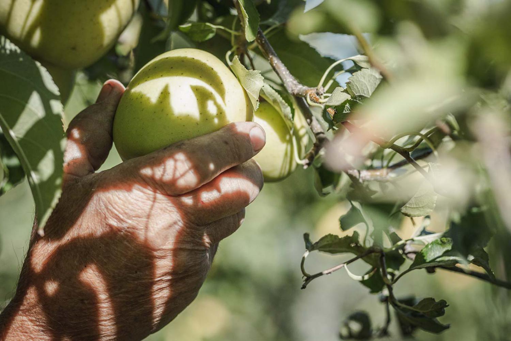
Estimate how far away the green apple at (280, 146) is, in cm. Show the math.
Edges: (267, 102), (267, 182)
True size ~ 4.4 cm
Apparent size = 182 - 102 = 80 px
Focal length ~ 1210 px
Distance = focal length * true size / apparent size = 1210 * 4.4 / 80 = 66.5 cm
